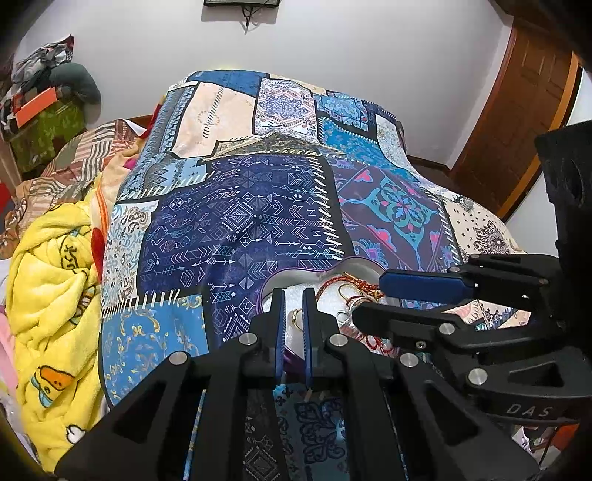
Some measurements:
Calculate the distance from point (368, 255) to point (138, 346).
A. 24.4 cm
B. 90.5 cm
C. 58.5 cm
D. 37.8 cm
A
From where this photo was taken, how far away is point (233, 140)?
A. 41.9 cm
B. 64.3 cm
A
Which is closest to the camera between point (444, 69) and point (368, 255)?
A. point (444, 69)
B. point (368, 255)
B
